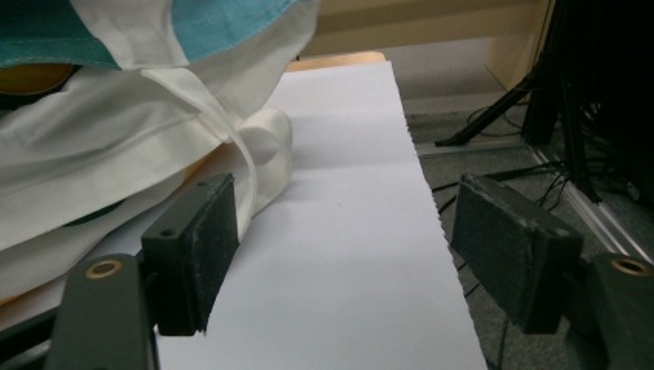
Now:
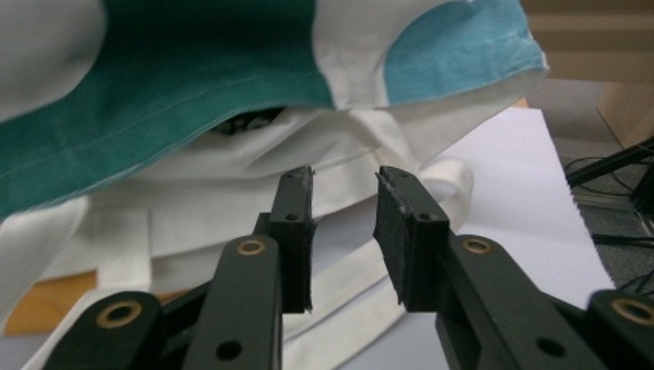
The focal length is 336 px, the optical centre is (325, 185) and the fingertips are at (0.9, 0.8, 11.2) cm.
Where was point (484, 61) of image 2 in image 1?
[263, 2]
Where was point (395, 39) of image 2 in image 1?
out of view
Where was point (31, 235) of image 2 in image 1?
out of view
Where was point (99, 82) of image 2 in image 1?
out of view
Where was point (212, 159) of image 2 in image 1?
out of view
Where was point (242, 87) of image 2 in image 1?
out of view
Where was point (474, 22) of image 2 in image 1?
out of view
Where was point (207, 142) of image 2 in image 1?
out of view
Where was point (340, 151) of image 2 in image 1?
[155, 121]
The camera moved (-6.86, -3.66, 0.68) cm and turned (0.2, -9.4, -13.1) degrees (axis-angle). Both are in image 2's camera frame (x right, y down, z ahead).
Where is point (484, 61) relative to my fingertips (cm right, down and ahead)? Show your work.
In image 1: (263, 2)
Lens distortion: small
With the camera's turn undone = (263, 2) rotated by (-0.2, 9.4, 13.1) degrees = (361, 2)
Shift in x = 361 - 484 = -123 px
Pixels from centre = 361 - 325 = 36 px
Depth = (focal length * move right - pixels from centre * move ahead) / shift = (336 * (-6.86) - 36 * 0.68) / (-123) = (-2304.96 - 24.48) / (-123) = -2329.44 / (-123) = 18.9 cm
Right of the camera = (x - centre x) * depth / focal length = (484 - 325) * 18.9 / 336 = 8.9 cm
Down from the camera = (y - centre y) * depth / focal length = (61 - 185) * 18.9 / 336 = -7.0 cm
From the fingertips = (right, down, depth) - fingertips = (8.9, -7.0, 18.9) - (0.9, 0.8, 11.2) = (8.0, -7.8, 7.7) cm
Between the fingers? no
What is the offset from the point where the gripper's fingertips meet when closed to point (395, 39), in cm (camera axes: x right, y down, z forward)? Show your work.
In image 1: out of view, so can't triangulate
Depth: about 19.2 cm
Right of the camera = (x - centre x) * depth / focal length = (395 - 325) * 19.2 / 336 = 4.0 cm
Down from the camera = (y - centre y) * depth / focal length = (39 - 185) * 19.2 / 336 = -8.3 cm
From the fingertips = (right, down, depth) - fingertips = (4.0, -8.3, 19.2) - (0.9, 0.8, 11.2) = (3.1, -9.1, 8.0) cm
Between the fingers? no
